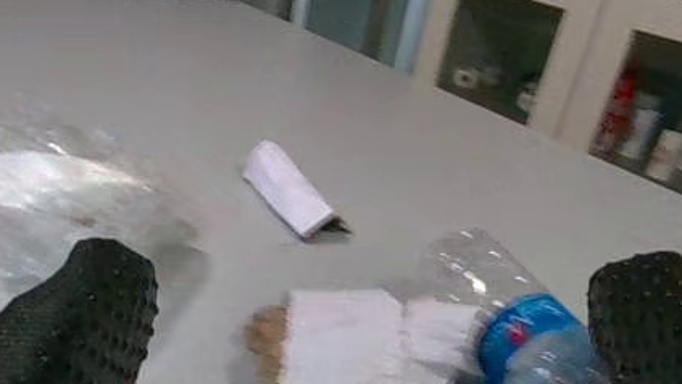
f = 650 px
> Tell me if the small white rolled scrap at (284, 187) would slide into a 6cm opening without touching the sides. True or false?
True.
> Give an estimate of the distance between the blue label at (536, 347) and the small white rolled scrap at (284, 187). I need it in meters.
0.211m.
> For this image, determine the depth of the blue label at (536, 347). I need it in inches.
10.3in.
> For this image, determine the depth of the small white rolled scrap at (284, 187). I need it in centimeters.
42.5cm.
